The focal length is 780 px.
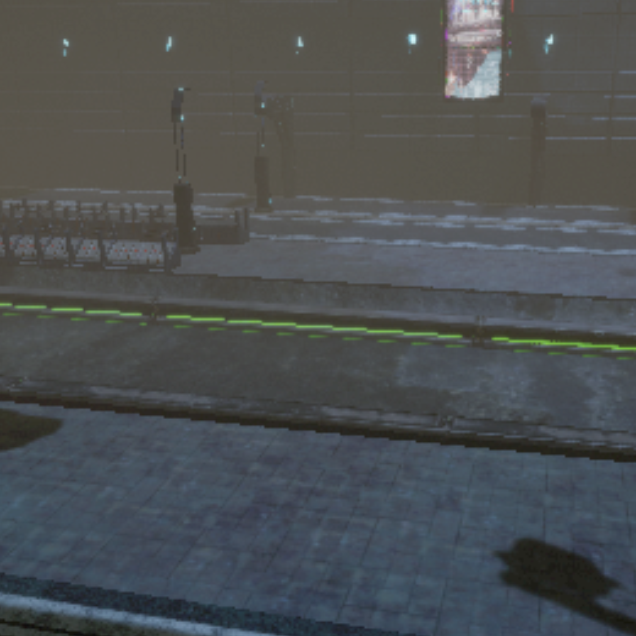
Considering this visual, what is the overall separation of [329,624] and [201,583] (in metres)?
1.97

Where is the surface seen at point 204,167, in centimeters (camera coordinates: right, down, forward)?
(-563, -767, 4083)

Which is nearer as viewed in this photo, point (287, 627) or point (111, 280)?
point (287, 627)

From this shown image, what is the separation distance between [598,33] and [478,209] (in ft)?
30.0

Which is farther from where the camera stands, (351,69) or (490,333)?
(351,69)

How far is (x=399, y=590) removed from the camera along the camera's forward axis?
1037 centimetres

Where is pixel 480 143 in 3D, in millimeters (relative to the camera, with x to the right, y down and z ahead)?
(7716, -8138, 36035)

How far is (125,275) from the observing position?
2677cm

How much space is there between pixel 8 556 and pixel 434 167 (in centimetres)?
2950

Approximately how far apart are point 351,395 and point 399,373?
6.02ft

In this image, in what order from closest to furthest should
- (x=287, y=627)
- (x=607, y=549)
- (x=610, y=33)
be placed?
(x=287, y=627) → (x=607, y=549) → (x=610, y=33)

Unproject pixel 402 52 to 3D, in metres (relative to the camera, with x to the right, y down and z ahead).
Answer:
(4.04, -12.24, 36.06)

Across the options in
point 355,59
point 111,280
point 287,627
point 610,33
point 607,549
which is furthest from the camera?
point 355,59

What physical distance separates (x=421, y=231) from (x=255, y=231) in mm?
6722

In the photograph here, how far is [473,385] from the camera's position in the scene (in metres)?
19.3

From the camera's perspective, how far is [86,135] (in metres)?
42.0

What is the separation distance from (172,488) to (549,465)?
640 cm

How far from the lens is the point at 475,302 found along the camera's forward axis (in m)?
23.3

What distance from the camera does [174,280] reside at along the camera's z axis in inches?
1033

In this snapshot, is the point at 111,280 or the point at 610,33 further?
the point at 610,33

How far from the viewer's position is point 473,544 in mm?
11251

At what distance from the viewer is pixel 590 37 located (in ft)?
110

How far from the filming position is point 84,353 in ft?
73.8
